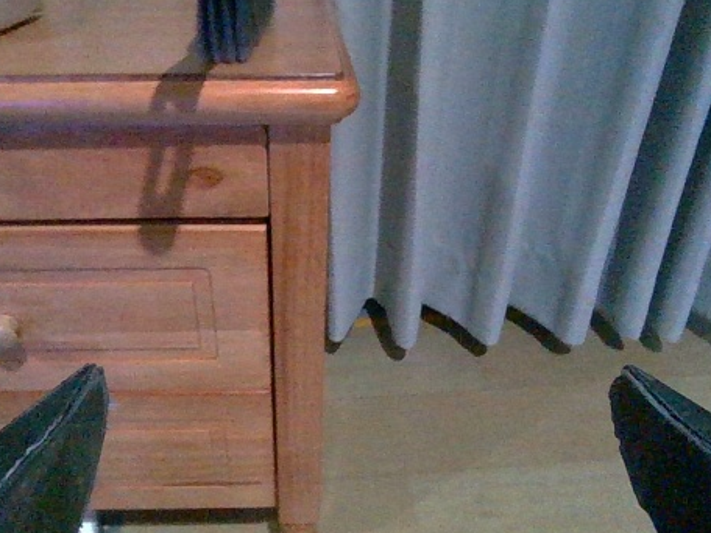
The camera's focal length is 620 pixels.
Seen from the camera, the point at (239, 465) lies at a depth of 51.5 cm.
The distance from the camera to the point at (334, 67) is 36.3 cm.
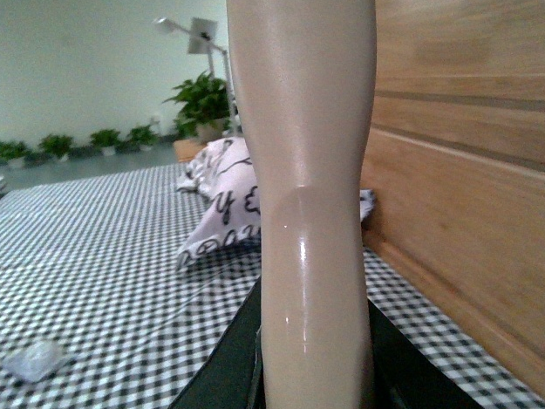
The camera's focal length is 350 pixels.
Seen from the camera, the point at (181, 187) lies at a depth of 121.3 cm.
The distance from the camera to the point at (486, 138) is 43.8 cm.
